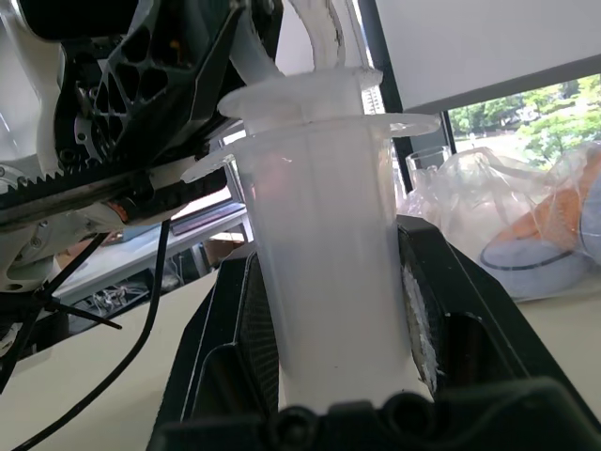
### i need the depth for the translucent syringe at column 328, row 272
7.6 cm.

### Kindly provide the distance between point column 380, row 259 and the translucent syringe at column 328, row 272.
1.2 cm.

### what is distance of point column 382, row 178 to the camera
7.7 cm.

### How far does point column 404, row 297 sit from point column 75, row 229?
18.5 cm.

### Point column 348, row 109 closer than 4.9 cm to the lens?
No.

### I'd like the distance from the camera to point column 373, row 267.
7.8 cm.

